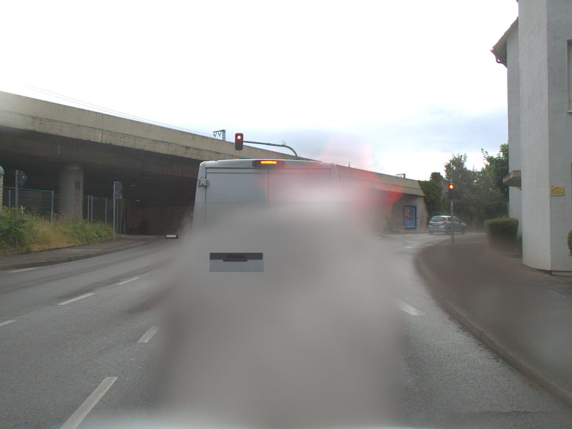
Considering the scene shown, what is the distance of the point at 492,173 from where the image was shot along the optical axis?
3539cm

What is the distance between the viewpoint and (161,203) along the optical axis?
74349 mm

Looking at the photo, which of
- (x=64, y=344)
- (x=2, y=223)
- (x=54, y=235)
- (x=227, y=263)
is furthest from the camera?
(x=54, y=235)

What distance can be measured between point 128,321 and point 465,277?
313 inches

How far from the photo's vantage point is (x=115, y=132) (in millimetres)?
36369

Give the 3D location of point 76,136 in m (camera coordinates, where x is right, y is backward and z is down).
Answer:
(-12.49, -34.22, -4.44)

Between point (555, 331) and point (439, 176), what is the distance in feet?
234

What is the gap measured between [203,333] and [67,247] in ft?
62.7

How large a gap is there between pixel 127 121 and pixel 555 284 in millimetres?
30917

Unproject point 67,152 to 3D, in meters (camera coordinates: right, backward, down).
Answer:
(-13.92, -36.52, -3.74)

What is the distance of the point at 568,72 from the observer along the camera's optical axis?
44.0 ft

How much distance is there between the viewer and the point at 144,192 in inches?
2387

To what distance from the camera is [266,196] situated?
7.71 m

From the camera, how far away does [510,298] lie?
976cm

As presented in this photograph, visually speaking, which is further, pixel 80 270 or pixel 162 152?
pixel 162 152

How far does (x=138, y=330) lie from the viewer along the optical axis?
7.77 metres

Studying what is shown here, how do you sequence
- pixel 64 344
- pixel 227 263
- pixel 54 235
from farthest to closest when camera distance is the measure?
pixel 54 235 > pixel 227 263 > pixel 64 344

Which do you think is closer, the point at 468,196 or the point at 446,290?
the point at 446,290

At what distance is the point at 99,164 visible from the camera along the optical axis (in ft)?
126

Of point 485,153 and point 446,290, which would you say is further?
point 485,153

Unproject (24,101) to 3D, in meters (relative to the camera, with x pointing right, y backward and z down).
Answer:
(-14.41, -31.67, -5.92)

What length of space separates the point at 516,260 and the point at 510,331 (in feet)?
34.4

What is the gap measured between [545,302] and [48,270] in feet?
43.8
